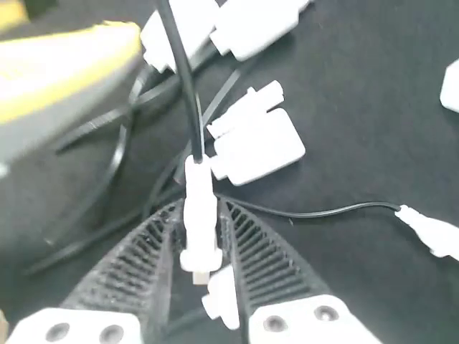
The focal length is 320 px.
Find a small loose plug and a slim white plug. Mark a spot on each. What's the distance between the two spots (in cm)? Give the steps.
Small loose plug: pixel (430, 233), depth ≈ 19.9 cm
Slim white plug: pixel (199, 183), depth ≈ 12.6 cm
Gap across the image ≈ 14.0 cm
Depth gap = 19.9 − 12.6 = 7.3 cm
Distance = √(gap across the image² + depth gap²) = √(14.0² + 7.3²) = 15.8 cm
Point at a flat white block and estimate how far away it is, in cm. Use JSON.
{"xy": [255, 146], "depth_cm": 19.5}
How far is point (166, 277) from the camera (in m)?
0.096
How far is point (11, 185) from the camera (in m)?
0.211
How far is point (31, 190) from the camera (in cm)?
21.0
